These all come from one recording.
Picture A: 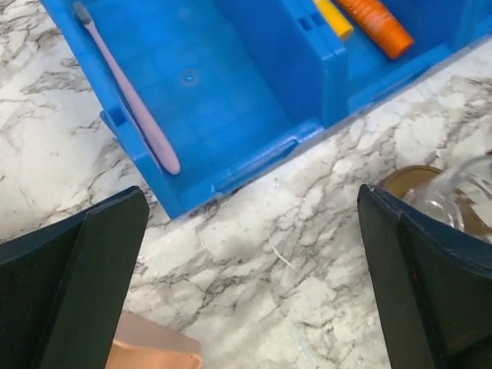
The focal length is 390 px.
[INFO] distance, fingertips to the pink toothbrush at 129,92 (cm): 24
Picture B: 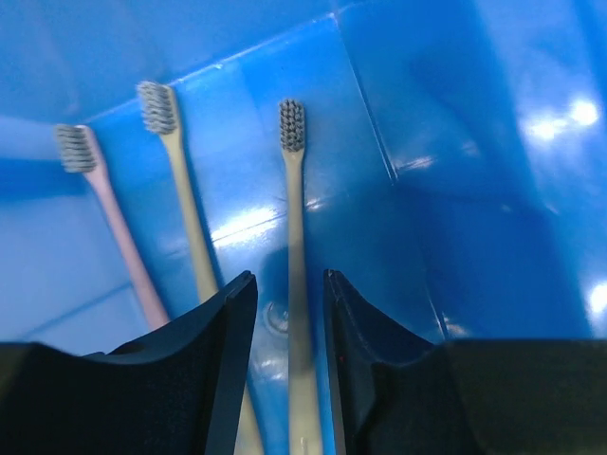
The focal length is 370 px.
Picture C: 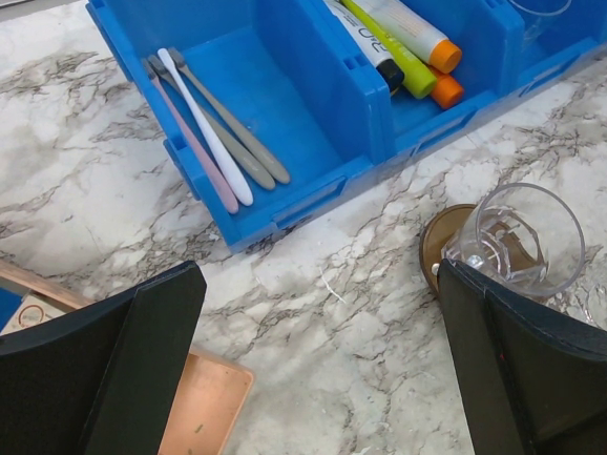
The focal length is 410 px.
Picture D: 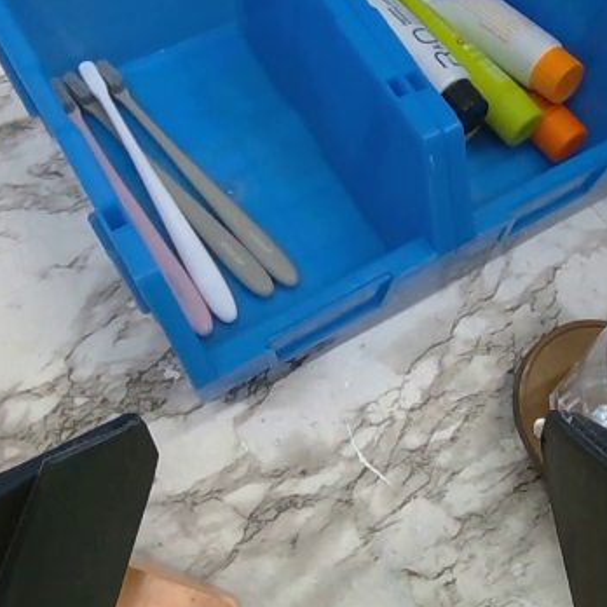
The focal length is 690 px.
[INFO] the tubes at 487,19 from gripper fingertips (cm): 36
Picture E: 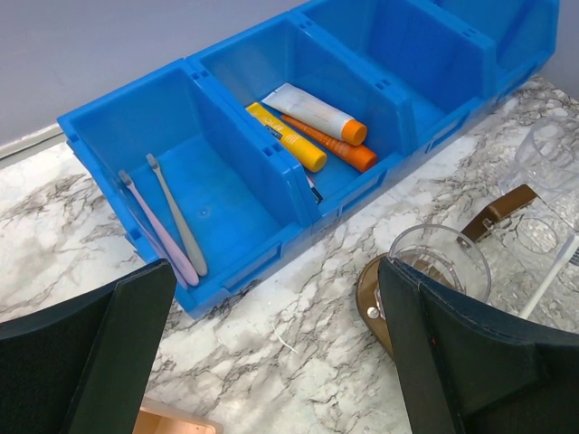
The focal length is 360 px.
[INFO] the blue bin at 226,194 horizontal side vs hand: left
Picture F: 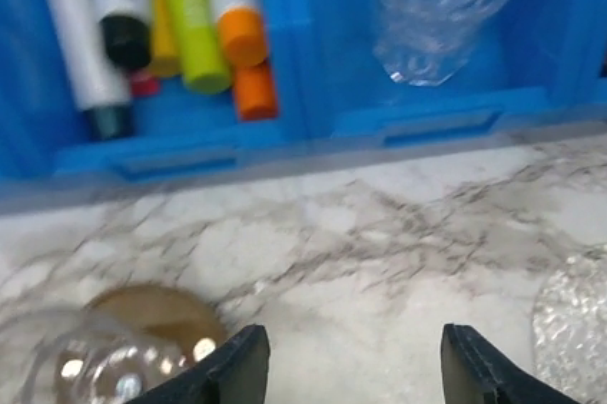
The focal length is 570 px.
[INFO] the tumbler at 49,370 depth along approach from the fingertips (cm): 9
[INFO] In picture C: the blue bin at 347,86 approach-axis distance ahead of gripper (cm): 21
